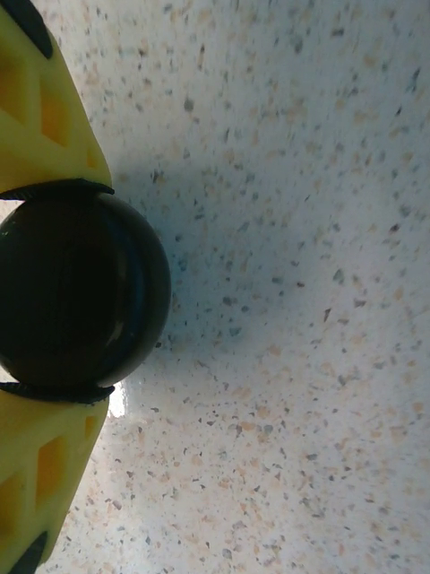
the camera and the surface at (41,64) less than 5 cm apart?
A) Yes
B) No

B)

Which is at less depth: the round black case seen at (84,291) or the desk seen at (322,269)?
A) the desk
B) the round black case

B)

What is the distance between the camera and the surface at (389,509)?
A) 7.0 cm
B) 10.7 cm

B)

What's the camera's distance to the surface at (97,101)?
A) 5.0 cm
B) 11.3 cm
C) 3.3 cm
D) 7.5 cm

B)

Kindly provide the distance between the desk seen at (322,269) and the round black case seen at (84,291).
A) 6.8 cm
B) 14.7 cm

A)

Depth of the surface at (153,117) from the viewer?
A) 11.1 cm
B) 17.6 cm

A)

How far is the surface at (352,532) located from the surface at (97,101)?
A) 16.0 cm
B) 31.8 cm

A)

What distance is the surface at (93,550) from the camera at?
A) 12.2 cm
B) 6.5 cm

A)

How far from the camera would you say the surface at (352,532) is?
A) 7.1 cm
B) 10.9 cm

B)

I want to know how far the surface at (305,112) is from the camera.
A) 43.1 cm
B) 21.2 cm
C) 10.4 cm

C)

